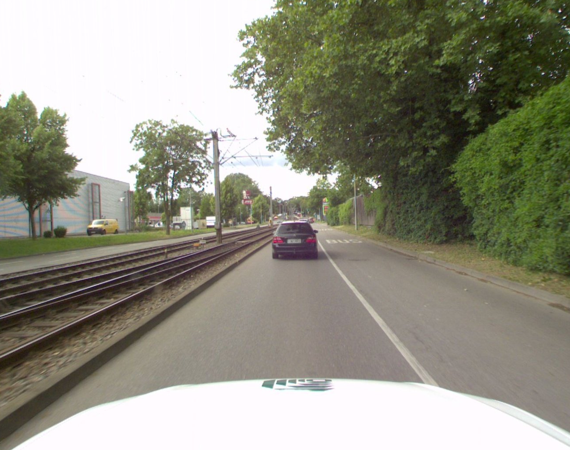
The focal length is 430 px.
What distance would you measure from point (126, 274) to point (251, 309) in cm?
688

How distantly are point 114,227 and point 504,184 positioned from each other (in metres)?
50.1

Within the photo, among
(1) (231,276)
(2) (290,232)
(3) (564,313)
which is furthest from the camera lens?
(2) (290,232)

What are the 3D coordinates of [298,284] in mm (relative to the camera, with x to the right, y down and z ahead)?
(332, 1385, 10185)

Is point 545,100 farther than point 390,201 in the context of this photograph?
No

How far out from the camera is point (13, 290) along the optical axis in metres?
10.1

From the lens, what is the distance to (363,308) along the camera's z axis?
7206 mm

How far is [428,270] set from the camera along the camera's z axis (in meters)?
12.2

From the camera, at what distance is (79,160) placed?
37.9 m

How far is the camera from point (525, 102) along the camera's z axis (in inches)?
409

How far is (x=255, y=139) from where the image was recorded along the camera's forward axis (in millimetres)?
29853

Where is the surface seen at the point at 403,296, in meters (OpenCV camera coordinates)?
(2.31, 1.37, 8.32)

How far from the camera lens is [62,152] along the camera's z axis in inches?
1564

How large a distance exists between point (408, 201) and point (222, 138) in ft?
45.6

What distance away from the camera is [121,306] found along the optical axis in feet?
24.5

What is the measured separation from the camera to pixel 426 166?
1903 centimetres

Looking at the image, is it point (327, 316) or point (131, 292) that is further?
point (131, 292)

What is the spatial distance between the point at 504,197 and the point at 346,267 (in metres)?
4.87

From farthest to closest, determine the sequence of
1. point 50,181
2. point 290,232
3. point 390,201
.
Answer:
point 50,181
point 390,201
point 290,232

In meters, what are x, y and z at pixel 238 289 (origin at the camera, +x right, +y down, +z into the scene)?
(-1.03, 1.41, 9.62)

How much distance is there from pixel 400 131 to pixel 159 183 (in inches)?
1522

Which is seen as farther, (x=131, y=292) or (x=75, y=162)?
(x=75, y=162)

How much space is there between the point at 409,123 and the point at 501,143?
8.81 m
